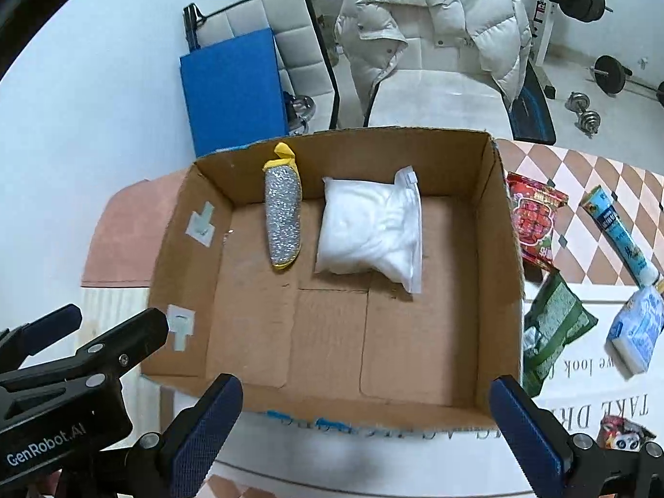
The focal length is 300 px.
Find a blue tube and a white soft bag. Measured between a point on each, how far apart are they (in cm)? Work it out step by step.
Blue tube: at (620, 239), depth ≈ 27.6 cm
White soft bag: at (372, 234), depth ≈ 27.1 cm
Offset across the image ≈ 32.4 cm
Depth offset = 27.6 - 27.1 = 0.5 cm
Distance = √(offset across the image² + depth offset²) = √(32.4² + 0.5²) = 32.4 cm
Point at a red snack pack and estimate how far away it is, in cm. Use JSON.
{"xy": [534, 220], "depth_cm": 28.6}
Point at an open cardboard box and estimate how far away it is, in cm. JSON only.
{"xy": [498, 302], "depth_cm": 23.5}
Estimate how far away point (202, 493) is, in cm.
29.0
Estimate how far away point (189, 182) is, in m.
0.282
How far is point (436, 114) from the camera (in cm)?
73.0
